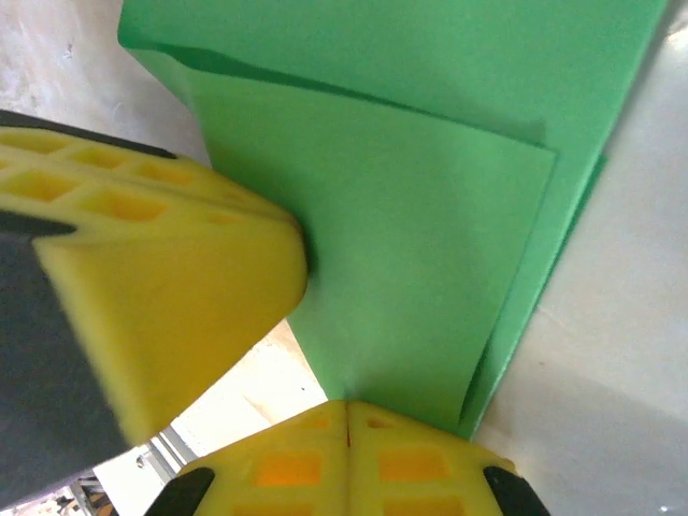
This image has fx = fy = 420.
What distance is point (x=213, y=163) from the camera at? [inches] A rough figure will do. 3 inches
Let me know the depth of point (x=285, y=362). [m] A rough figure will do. 0.11 meters
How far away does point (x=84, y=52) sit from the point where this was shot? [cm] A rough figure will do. 13 centimeters
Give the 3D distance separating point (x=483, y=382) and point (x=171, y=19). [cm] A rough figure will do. 9 centimeters
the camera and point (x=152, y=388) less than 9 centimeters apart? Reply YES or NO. YES
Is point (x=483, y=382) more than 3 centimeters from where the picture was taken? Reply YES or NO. YES
